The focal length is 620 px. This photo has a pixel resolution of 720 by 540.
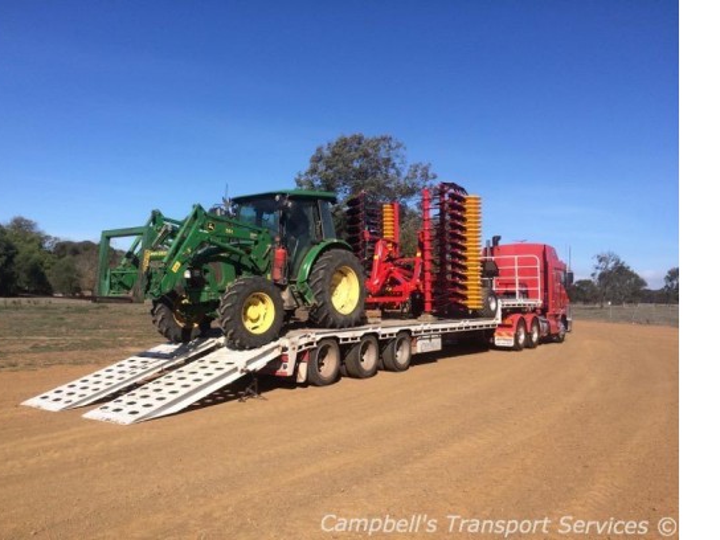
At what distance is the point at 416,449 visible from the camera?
6.05 metres

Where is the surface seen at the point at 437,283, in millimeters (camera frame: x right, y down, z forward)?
(1776, 320, 14408)

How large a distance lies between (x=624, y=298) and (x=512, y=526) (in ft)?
230

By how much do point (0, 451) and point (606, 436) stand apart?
6.16 meters

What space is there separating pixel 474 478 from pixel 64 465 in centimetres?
361

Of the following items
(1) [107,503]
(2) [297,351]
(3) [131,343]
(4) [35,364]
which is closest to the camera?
(1) [107,503]

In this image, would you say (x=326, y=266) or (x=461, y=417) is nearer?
(x=461, y=417)

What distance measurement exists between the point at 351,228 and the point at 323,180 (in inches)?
611

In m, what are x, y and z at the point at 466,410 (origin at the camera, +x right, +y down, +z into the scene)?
(1.34, 1.79, 7.95)

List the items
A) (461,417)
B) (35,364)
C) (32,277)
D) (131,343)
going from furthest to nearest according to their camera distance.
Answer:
(32,277)
(131,343)
(35,364)
(461,417)

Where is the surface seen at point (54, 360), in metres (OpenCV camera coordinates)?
(-6.82, 2.03, 13.43)

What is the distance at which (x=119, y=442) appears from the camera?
6194mm

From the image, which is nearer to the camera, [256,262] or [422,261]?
[256,262]

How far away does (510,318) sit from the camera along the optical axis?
16238 mm

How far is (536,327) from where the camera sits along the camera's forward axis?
692 inches

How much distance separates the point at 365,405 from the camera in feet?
27.2

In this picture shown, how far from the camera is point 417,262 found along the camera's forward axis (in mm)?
14046

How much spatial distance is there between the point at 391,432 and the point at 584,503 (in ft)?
8.11

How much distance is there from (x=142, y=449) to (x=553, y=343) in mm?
15495

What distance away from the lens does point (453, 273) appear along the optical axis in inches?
569

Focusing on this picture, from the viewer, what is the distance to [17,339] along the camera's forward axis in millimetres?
18494

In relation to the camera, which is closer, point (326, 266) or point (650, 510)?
point (650, 510)

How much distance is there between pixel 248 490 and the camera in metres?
4.82
